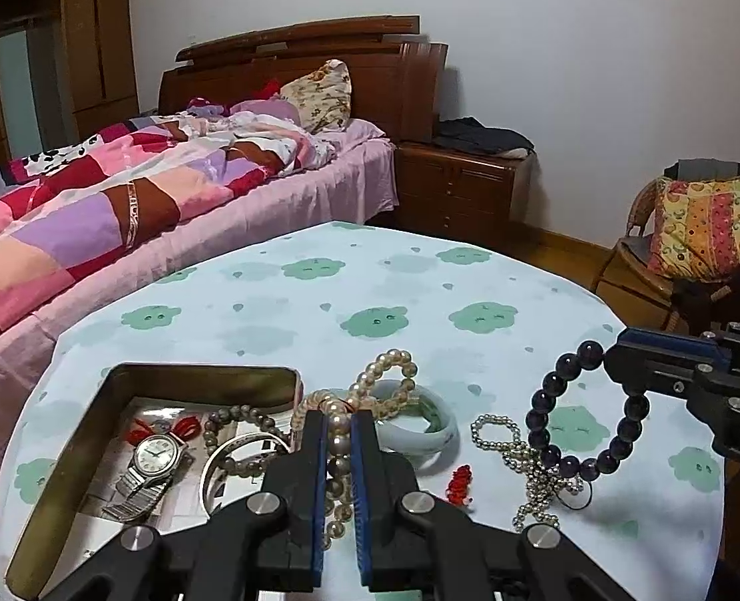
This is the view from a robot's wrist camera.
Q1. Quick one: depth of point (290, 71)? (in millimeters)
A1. It's 1874 millimeters away.

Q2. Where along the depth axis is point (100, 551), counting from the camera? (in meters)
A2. Point (100, 551) sits about 0.053 meters away.

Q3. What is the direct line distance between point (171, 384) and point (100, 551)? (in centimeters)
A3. The distance is about 25.0 centimeters.

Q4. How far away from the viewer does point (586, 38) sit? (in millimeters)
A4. Roughly 1342 millimeters from the viewpoint.

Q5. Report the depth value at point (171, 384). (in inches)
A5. Point (171, 384) sits about 11.0 inches away.

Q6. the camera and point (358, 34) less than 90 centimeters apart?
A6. No

